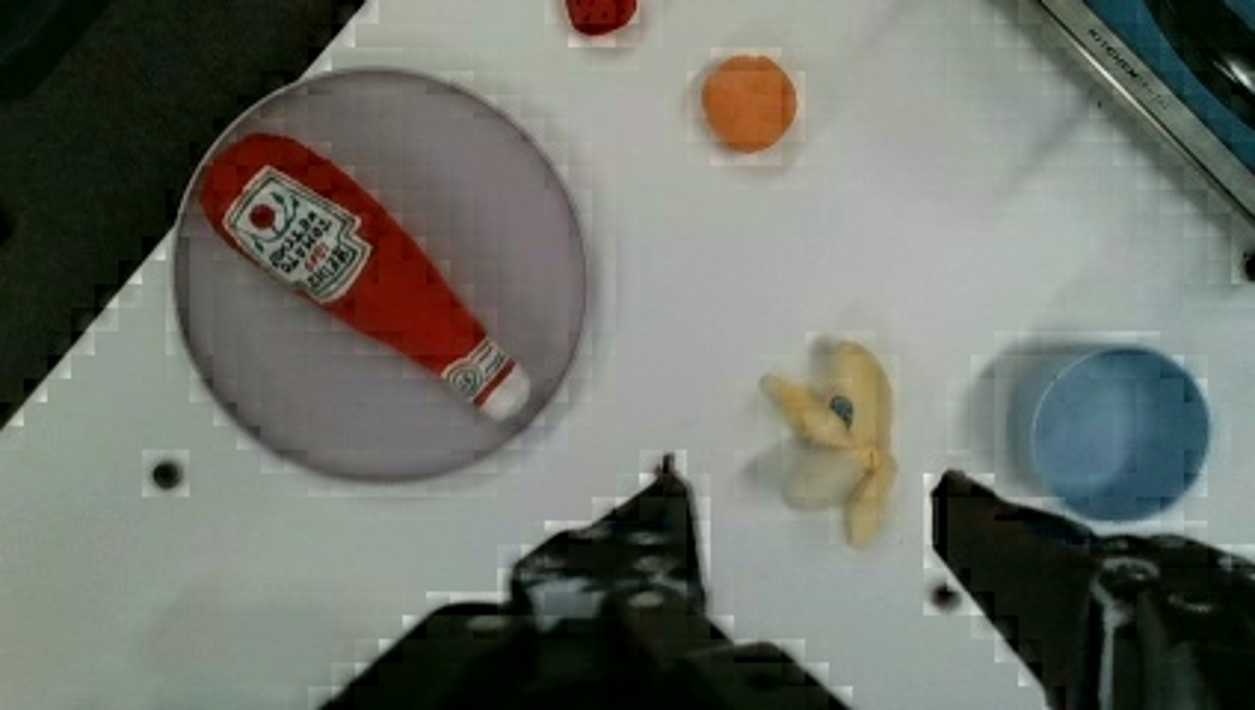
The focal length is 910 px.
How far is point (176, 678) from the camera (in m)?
0.578
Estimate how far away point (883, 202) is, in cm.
58.2
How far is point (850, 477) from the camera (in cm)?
57.7
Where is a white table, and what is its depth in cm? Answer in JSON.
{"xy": [919, 252], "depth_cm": 58.3}
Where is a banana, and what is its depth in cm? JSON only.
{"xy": [836, 436], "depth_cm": 57.1}
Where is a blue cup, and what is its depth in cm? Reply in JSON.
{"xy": [1120, 433], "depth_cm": 58.6}
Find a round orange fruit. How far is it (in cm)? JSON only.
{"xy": [750, 102], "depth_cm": 57.7}
